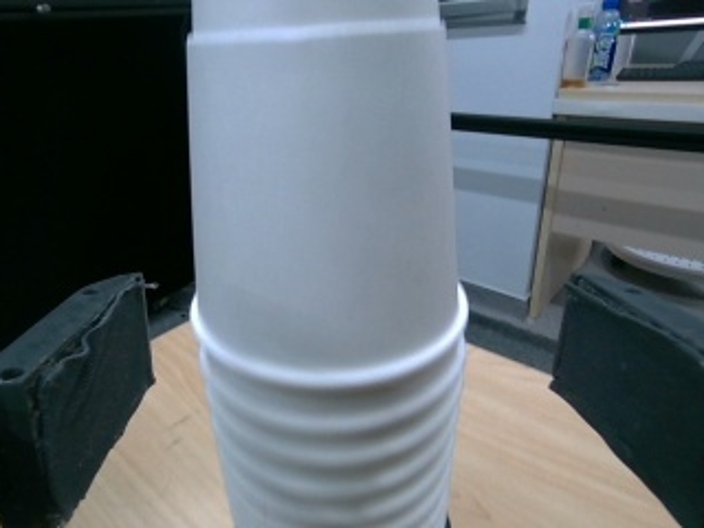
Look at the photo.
Say whether pixel (9, 95) is located less than 50cm from the camera that shot this. Return a boolean.

false

Say whether pixel (502, 298) is located less than 90cm from the camera that shot this. Return a boolean.

false

Say whether pixel (465, 71) is located less than 270cm from the camera that shot this. Return a boolean.

true

Say whether pixel (482, 445) is located less than 20cm from the camera that shot this. Return a boolean.

false

Say whether pixel (614, 128) is located less than 190cm from the camera that shot this. Return a boolean.

true

Say whether pixel (592, 357) is located less than 6.2cm from the camera that shot this. Return a boolean.

false

